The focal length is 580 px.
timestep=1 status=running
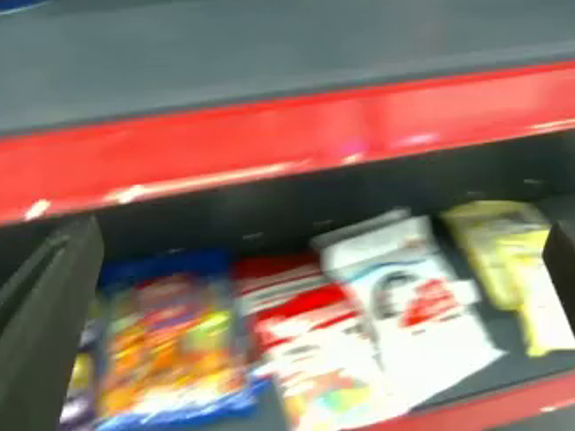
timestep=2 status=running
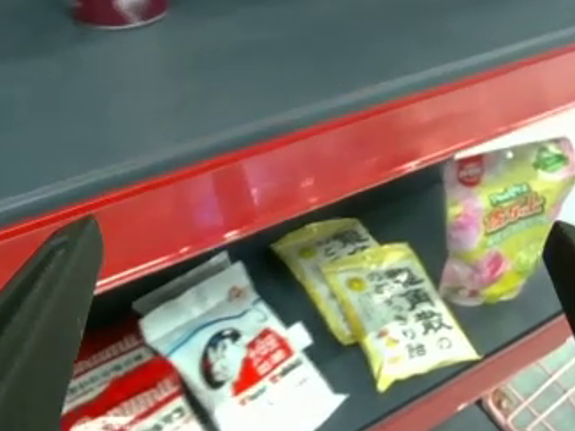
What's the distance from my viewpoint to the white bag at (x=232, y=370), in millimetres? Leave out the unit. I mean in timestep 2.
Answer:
611
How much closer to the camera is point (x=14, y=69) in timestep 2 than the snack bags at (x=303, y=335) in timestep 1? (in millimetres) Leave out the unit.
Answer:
321
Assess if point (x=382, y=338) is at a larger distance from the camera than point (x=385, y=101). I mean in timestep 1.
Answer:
Yes
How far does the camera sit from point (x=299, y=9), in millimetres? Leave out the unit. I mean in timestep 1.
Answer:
415
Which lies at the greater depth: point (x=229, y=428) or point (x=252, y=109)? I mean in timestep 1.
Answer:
point (x=229, y=428)
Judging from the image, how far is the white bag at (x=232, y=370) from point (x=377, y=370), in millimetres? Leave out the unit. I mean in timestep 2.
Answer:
165
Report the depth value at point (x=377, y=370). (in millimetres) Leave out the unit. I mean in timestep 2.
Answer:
648
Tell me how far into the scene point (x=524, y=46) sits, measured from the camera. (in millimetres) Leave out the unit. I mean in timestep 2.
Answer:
343
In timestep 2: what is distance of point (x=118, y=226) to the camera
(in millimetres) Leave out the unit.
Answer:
253
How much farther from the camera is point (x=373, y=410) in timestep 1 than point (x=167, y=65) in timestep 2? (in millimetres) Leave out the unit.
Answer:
286
